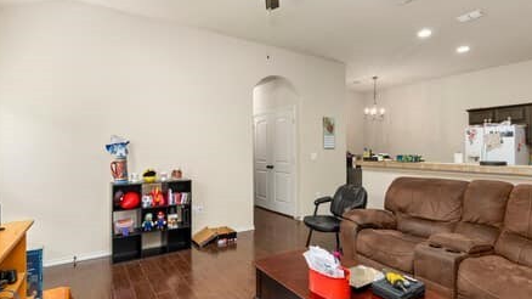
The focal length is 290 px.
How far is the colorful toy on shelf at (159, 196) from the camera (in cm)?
364.6
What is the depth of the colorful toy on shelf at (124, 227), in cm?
348.2
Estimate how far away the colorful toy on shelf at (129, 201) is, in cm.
346.5
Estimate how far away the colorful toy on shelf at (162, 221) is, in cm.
366.8
